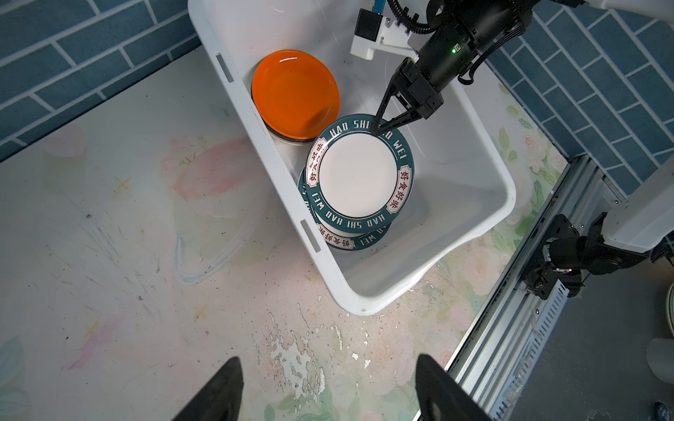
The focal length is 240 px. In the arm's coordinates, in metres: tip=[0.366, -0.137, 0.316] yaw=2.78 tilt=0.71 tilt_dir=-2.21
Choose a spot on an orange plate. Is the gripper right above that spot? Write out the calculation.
Orange plate: pixel (295, 95)
Spot straight below the gripper: (281, 304)
Error right in the image ≈ 0.009 m
Error up in the image ≈ 0.339 m
Image right, in the arm's axes = (cos(yaw), sin(yaw)) = (cos(2.78), sin(2.78)) = (-0.935, 0.354)
Image up, in the arm's axes = (-sin(yaw), cos(yaw)) = (-0.354, -0.935)
Move = error right * image right + error up * image up = 0.009 * (-0.935, 0.354) + 0.339 * (-0.354, -0.935) = (-0.128, -0.314) m
New position = tip + move = (0.366, -0.137) + (-0.128, -0.314) = (0.238, -0.451) m
Length of the move = sqrt((-0.128)^2 + (-0.314)^2) = 0.339 m
Lined up (within 0.02 m)? 0.339 >= 0.02, so no
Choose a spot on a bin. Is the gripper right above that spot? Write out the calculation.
Bin: pixel (467, 153)
Spot straight below the gripper: (281, 304)
Error right in the image ≈ 0.279 m
Error up in the image ≈ 0.222 m
Image right, in the arm's axes = (cos(yaw), sin(yaw)) = (cos(2.78), sin(2.78)) = (-0.935, 0.354)
Image up, in the arm's axes = (-sin(yaw), cos(yaw)) = (-0.354, -0.935)
Move = error right * image right + error up * image up = 0.279 * (-0.935, 0.354) + 0.222 * (-0.354, -0.935) = (-0.339, -0.109) m
New position = tip + move = (0.366, -0.137) + (-0.339, -0.109) = (0.027, -0.246) m
Length of the move = sqrt((-0.339)^2 + (-0.109)^2) = 0.356 m
Lined up (within 0.02 m)? 0.356 >= 0.02, so no
